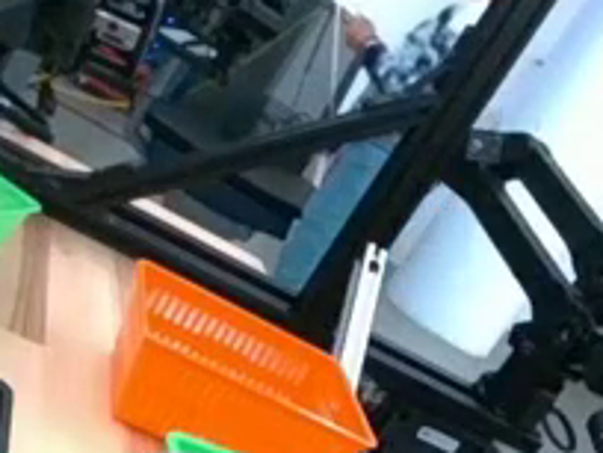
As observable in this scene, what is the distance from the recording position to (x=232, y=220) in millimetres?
3208

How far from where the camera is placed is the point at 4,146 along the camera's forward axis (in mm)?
765

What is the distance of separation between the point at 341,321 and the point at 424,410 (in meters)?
0.173

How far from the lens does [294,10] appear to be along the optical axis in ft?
9.540

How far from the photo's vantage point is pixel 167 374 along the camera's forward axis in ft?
1.742

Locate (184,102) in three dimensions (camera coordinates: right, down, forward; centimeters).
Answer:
(-34.6, -36.4, 293.7)

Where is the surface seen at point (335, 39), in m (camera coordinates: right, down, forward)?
(0.109, -0.565, 3.027)

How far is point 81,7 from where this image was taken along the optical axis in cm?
55.1

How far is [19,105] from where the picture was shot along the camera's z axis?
0.781 meters

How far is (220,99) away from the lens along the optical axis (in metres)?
2.916

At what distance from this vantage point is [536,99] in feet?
13.290

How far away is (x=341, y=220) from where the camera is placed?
33.45 inches

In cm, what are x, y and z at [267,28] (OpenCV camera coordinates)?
(-9.3, -55.9, 282.1)

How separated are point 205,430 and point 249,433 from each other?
27 mm
